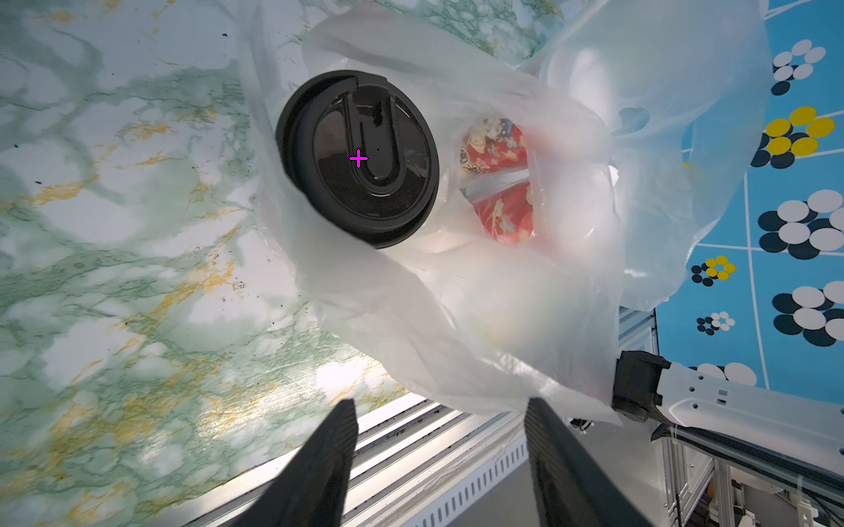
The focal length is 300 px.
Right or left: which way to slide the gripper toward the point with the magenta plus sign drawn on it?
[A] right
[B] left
B
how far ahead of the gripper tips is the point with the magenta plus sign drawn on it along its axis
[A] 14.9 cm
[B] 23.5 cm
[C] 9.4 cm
C
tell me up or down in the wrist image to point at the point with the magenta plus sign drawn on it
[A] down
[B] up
B
